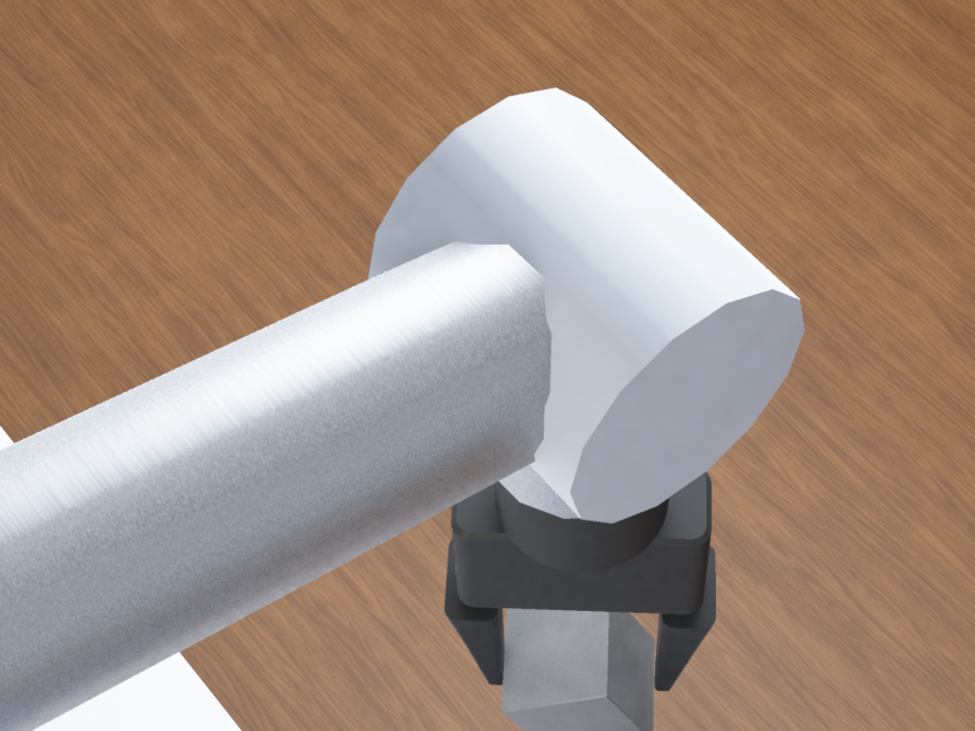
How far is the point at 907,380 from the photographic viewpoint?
219.1 centimetres

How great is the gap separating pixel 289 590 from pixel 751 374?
15.2 cm

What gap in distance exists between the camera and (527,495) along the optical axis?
684mm

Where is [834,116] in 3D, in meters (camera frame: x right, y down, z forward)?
(0.382, -0.274, 2.394)

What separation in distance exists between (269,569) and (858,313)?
1737 millimetres

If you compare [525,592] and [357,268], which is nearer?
[525,592]

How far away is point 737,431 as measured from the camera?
0.658m

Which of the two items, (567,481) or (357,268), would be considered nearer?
(567,481)

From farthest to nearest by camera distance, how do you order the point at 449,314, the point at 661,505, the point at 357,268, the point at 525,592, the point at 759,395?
1. the point at 357,268
2. the point at 525,592
3. the point at 661,505
4. the point at 759,395
5. the point at 449,314

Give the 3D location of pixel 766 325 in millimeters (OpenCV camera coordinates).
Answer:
(80, -11, 619)

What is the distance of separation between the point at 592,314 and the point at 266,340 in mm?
89

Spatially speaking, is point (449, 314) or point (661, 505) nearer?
point (449, 314)

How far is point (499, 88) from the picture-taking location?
2.424m

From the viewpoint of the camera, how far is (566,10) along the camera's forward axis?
2.490 m

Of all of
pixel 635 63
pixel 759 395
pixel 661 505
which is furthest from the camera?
pixel 635 63

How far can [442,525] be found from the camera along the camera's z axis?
2.100m

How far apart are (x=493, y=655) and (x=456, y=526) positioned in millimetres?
107

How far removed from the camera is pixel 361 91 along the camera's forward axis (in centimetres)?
242.3

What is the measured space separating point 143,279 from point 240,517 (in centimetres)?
175.4

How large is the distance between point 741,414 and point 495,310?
97mm

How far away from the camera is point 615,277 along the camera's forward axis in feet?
1.960

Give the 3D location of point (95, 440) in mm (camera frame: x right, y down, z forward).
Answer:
(-99, 19, 548)

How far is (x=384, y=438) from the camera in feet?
1.879
